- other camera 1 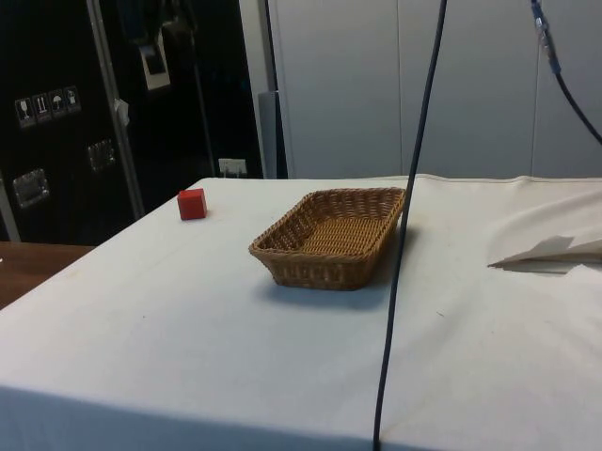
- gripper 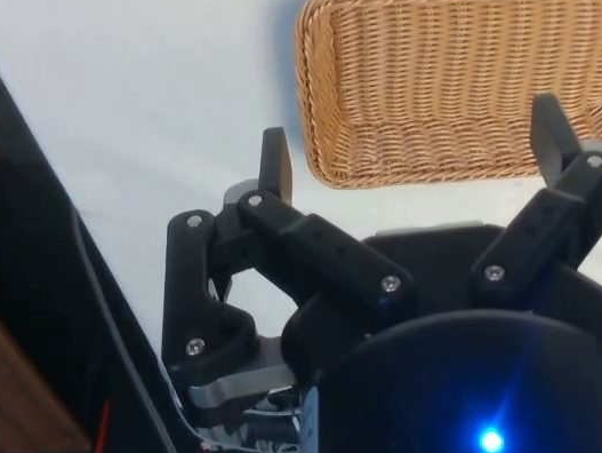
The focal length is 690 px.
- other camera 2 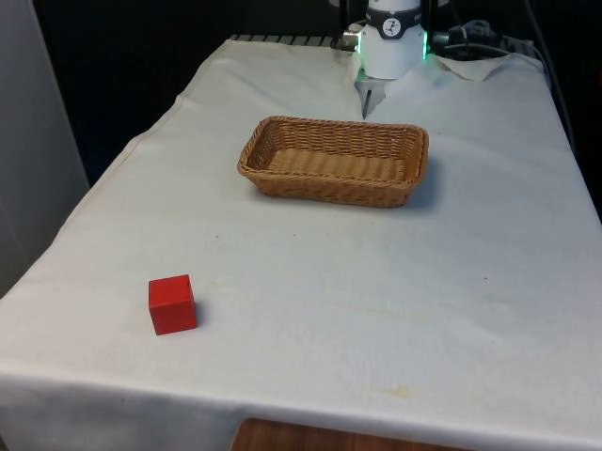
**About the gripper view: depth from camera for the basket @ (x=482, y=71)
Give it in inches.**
23 inches.

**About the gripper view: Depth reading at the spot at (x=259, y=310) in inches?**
34 inches, roughly.

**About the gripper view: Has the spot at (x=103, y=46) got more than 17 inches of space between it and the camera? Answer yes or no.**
yes

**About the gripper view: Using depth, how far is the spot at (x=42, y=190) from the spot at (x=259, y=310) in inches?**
Looks like 39 inches.

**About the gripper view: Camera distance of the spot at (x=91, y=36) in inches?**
23 inches or so.

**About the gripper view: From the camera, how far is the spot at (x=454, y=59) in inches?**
The depth is 23 inches.

